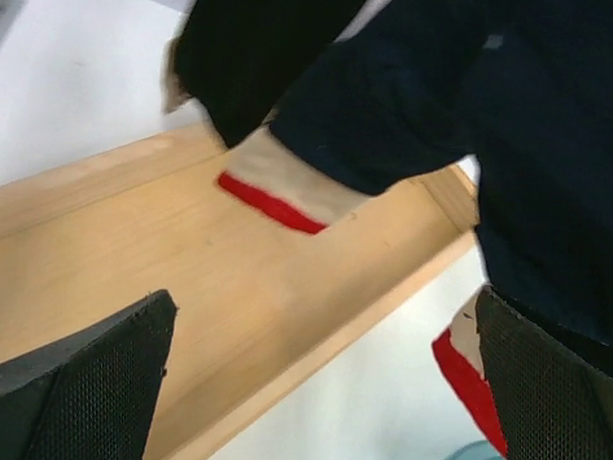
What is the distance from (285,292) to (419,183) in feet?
0.772

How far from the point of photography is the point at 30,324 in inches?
14.67

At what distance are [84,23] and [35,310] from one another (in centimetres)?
30.5

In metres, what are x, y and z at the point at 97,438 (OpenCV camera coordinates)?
(-0.041, 0.041, 0.101)

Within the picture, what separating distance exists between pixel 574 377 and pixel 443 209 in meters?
0.528

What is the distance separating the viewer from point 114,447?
0.108m

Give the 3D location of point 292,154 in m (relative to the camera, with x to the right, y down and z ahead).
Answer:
(-0.007, -0.039, 0.268)

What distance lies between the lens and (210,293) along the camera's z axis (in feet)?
1.440

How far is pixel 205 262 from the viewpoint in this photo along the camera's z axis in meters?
0.451

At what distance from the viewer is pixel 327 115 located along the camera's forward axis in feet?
0.793

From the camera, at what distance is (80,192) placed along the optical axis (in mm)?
406

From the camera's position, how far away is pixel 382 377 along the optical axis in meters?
0.476

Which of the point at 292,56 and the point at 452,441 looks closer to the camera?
the point at 292,56

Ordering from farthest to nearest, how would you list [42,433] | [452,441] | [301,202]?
1. [452,441]
2. [301,202]
3. [42,433]

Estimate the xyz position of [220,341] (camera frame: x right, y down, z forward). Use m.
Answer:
(-0.071, 0.093, 0.424)

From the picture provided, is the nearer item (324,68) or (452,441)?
(324,68)

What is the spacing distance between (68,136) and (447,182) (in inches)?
15.64

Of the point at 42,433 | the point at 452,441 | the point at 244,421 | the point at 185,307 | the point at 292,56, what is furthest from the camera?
the point at 452,441

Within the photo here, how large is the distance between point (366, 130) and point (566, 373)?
160 millimetres

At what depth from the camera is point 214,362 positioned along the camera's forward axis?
0.414m

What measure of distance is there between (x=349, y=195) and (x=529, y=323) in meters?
0.174

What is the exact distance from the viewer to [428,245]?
566mm

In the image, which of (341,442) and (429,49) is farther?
(341,442)
